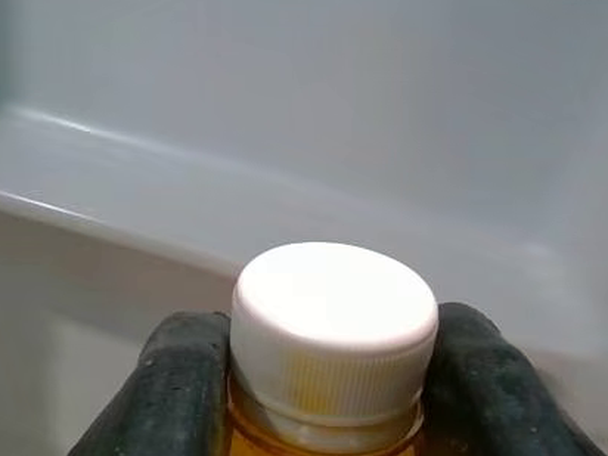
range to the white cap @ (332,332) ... 7.3 cm
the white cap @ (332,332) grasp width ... 2.6 cm
